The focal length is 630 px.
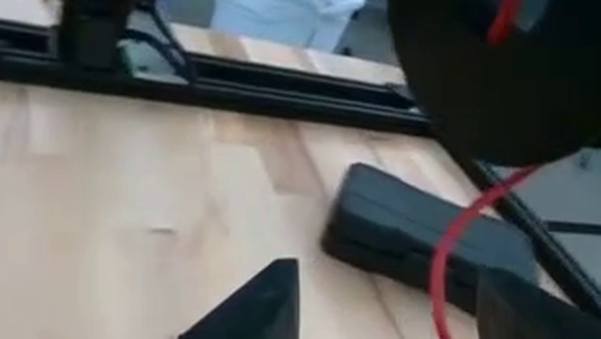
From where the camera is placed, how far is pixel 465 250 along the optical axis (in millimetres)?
441

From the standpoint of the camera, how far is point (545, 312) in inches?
3.29

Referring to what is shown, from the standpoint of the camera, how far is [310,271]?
431mm

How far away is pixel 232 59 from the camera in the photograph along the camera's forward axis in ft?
2.07

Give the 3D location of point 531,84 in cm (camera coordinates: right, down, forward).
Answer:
(3.9, -1.4, 10.5)

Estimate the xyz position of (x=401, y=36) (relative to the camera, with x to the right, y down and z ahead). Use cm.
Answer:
(2.1, -2.8, 13.2)

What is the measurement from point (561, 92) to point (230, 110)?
0.50 metres

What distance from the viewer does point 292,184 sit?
20.31 inches

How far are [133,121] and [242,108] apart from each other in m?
0.11

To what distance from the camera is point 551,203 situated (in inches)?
95.26

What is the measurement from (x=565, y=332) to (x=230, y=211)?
39.0cm

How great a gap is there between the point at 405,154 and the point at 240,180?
0.671 feet

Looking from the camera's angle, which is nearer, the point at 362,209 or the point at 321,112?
the point at 362,209

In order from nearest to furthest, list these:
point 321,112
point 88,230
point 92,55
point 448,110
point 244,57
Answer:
point 448,110, point 88,230, point 92,55, point 321,112, point 244,57

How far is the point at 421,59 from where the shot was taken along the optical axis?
0.13 meters

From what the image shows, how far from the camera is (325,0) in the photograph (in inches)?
65.16

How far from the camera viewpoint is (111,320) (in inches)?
13.57

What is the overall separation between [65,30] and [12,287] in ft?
0.78

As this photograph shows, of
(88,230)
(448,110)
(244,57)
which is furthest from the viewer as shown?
(244,57)

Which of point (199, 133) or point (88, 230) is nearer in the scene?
point (88, 230)

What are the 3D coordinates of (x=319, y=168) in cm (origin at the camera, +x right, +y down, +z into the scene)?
(1.8, -0.1, 55.1)

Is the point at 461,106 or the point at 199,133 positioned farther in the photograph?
the point at 199,133

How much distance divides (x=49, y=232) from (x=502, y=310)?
0.34 meters
